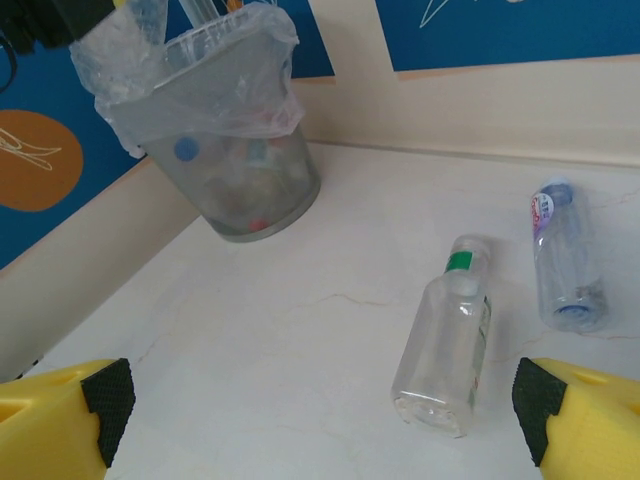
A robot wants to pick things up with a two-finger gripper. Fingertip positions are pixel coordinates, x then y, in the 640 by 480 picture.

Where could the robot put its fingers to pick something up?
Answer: [[410, 317], [504, 335]]

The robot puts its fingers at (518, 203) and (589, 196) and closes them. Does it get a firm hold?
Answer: No

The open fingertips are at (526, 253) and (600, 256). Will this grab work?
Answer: Yes

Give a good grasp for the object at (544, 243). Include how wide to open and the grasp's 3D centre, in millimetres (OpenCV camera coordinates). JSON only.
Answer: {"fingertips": [[521, 248], [601, 244]], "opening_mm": 70, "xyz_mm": [247, 7, 397]}

